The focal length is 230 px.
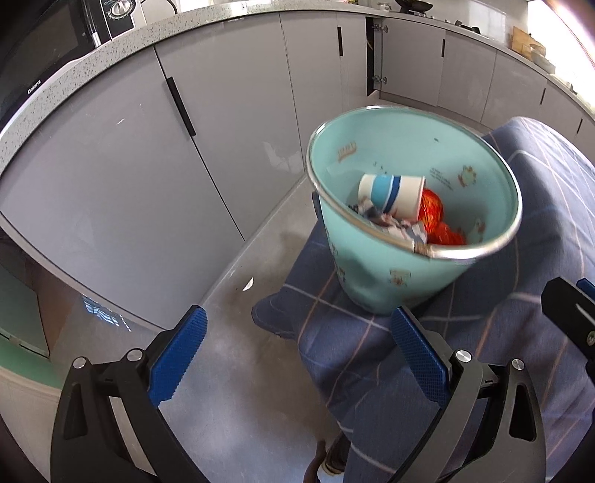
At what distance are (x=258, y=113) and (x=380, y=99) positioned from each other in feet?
4.759

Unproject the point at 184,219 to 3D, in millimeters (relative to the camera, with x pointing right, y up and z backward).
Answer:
(-275, 60, -508)

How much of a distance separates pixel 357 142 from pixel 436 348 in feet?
0.857

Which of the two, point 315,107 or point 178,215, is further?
point 315,107

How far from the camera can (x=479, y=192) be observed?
0.680ft

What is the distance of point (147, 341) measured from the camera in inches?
27.28

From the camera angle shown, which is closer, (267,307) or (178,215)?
(267,307)

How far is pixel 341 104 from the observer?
95.3cm

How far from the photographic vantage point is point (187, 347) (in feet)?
0.279

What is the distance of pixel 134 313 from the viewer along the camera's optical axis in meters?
0.451

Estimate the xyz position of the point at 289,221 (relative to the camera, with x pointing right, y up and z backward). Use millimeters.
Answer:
(-33, 89, -895)

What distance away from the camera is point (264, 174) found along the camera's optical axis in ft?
2.335

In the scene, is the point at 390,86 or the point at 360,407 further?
the point at 390,86

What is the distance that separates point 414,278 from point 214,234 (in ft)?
1.876

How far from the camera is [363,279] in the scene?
227 millimetres

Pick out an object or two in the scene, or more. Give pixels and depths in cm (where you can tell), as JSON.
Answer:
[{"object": "blue plaid cloth", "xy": [548, 217]}, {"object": "crumpled striped cloth scrap", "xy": [405, 229], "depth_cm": 24.7}, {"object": "grey floor", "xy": [231, 372], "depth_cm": 62.9}, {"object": "teal bucket", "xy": [379, 275], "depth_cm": 19.3}, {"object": "orange-red wrapper", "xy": [433, 204], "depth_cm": 25.8}]

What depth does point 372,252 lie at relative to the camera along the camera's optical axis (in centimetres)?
16.1

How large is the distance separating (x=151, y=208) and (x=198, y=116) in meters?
0.220
